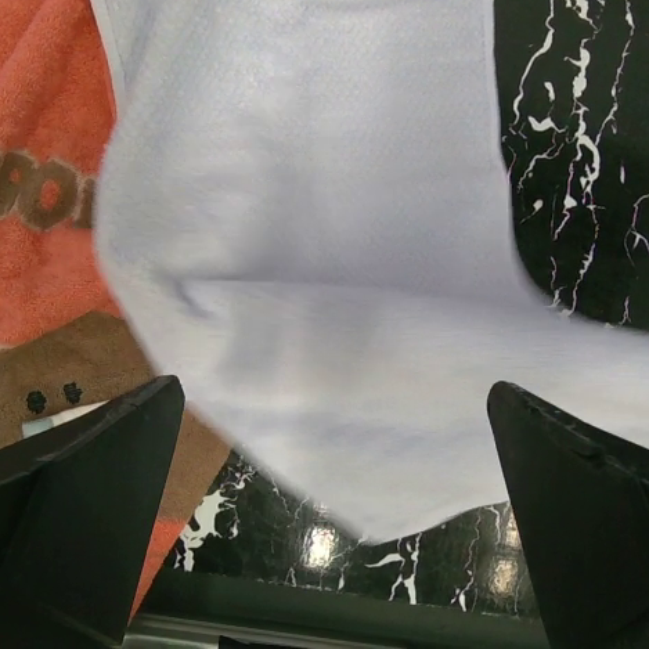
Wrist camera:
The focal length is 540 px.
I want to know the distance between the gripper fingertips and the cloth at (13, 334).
I estimate 195 mm.
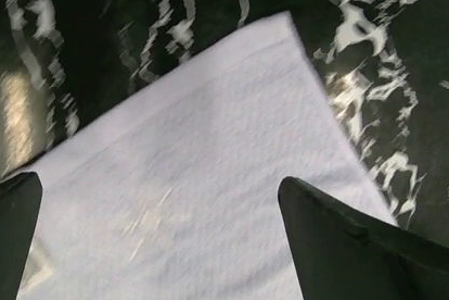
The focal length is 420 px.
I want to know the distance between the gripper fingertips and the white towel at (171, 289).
I estimate 118 mm.
